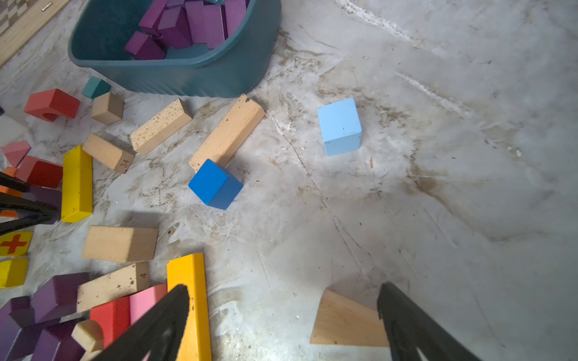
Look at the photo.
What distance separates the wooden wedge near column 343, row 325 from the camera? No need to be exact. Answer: It's roughly 5 in from the lens.
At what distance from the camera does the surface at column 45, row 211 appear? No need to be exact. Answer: Looks like 9 in.
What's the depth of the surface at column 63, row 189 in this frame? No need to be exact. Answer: Roughly 10 in from the viewpoint.
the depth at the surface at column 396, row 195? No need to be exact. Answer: 6 in.
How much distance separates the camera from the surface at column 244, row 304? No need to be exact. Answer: The surface at column 244, row 304 sits about 7 in away.
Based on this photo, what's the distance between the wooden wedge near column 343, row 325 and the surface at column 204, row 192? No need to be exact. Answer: I'd say 5 in.
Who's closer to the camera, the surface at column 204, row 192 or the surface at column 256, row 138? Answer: It looks like the surface at column 204, row 192 is nearer.
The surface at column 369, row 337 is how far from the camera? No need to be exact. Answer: Its depth is about 5 in.
